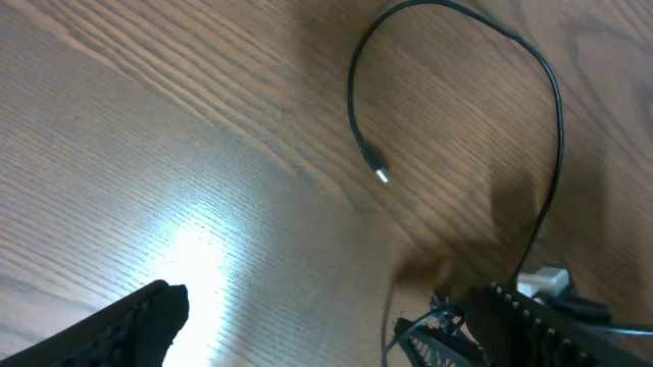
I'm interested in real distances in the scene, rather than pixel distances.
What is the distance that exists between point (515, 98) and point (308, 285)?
0.265 meters

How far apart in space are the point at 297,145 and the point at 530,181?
9.26 inches

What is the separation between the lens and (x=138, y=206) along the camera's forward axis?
277 millimetres

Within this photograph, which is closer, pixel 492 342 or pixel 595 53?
pixel 492 342

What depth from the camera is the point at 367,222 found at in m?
0.311

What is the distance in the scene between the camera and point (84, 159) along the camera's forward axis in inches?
10.40

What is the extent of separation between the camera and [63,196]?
0.874ft

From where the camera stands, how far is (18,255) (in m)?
0.269

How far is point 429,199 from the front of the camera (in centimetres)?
31.7

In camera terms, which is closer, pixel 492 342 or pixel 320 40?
pixel 492 342

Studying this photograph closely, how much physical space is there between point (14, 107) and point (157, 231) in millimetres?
140

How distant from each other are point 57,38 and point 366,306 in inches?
13.51

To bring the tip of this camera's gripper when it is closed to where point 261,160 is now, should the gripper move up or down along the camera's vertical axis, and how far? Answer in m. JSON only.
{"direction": "up", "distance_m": 0.054}

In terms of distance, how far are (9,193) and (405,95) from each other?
0.335 m

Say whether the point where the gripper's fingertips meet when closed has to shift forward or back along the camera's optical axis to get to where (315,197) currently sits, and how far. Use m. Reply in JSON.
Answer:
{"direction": "forward", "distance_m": 0.204}

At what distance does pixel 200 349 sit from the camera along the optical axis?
307 millimetres

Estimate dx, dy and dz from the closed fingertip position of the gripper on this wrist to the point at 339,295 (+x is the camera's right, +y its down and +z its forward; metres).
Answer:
(0.011, 0.074, 0.224)

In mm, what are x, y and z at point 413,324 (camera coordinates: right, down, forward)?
(71, 118, 276)

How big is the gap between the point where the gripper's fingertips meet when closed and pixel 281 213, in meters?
0.206

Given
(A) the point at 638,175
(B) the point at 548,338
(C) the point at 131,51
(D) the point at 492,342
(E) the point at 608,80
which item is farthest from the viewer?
(A) the point at 638,175

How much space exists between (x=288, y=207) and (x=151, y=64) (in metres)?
0.160

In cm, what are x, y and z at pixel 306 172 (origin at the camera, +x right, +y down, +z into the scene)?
(-2.0, -1.0, 29.4)

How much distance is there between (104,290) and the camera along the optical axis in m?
0.284

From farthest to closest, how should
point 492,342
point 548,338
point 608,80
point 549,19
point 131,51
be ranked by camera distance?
point 608,80
point 549,19
point 131,51
point 492,342
point 548,338

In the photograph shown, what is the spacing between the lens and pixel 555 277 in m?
0.227

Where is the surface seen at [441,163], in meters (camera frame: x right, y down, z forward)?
(0.106, -0.019, 0.312)

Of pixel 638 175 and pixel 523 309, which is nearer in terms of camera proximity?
pixel 523 309
